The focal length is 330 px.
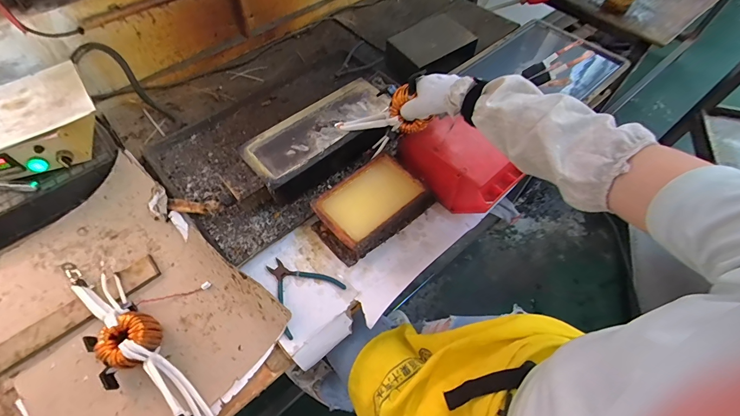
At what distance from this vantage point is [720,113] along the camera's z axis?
1.210 metres

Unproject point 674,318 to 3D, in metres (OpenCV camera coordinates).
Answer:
(0.201, 0.073, 0.220)

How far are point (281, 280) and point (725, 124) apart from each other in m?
1.666

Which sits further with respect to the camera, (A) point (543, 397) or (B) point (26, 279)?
(B) point (26, 279)

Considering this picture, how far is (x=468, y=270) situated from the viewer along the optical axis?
1558 millimetres

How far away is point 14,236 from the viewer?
70.1 centimetres

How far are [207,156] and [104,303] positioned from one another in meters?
0.362

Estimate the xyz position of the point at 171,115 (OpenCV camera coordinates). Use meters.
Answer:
(-0.518, -0.242, 0.871)

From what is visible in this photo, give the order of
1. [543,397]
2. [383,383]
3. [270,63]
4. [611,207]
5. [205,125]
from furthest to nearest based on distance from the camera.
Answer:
[270,63]
[205,125]
[383,383]
[611,207]
[543,397]

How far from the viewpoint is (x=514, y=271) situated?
1586 millimetres

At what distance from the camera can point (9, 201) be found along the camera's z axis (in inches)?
26.53

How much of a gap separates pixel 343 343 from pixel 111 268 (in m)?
0.474

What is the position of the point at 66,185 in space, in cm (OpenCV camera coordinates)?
(-64.7, -4.8, 71.3)

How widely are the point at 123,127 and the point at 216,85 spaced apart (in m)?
0.257

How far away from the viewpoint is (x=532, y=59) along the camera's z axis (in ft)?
4.042

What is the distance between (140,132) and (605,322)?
186.9 cm

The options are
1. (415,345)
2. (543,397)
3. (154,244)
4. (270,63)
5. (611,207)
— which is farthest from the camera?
(270,63)

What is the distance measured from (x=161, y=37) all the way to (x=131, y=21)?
0.075 m

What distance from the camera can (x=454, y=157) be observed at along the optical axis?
640 mm

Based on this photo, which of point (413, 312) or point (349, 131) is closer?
point (349, 131)

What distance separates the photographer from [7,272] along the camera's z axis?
0.660 metres

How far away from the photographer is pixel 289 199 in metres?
0.709

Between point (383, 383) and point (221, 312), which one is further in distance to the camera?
point (221, 312)
